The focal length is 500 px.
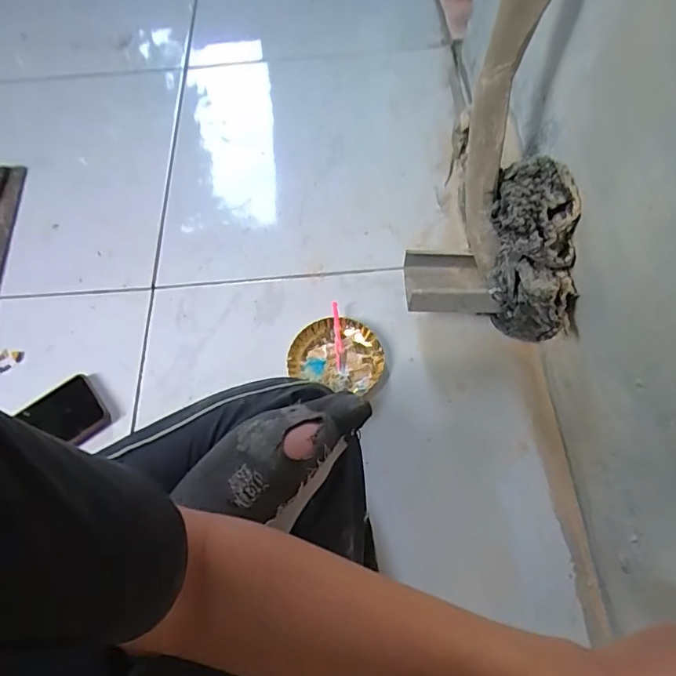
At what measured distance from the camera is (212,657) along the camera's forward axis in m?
0.306

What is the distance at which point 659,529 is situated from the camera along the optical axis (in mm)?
403

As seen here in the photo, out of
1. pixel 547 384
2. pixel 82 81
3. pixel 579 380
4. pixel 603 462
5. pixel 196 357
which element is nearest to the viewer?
pixel 603 462

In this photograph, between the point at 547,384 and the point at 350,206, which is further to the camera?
the point at 350,206

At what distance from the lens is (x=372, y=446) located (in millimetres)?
578

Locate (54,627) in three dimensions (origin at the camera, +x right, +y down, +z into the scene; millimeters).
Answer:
(-143, 146, 251)

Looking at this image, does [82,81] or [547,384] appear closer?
[547,384]

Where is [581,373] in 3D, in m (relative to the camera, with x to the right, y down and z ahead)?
(0.253, 0.037, 0.517)

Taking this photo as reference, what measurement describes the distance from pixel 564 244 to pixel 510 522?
30.6cm

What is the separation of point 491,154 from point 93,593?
1.654ft

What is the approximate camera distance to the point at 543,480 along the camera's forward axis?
551 mm

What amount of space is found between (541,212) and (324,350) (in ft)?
0.981

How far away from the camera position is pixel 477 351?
621 mm

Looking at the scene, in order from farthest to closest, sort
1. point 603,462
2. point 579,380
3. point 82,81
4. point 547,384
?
point 82,81 → point 547,384 → point 579,380 → point 603,462

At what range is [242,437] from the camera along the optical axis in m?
0.410

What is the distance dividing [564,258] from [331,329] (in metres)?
0.286

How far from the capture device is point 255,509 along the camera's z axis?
1.193ft

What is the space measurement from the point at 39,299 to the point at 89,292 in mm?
72

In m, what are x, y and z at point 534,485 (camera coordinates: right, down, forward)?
(0.217, 0.164, 0.551)

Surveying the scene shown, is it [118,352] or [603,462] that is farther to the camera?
[118,352]

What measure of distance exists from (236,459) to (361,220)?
0.431 m

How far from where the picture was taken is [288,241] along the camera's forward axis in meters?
0.716

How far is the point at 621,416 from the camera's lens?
437mm
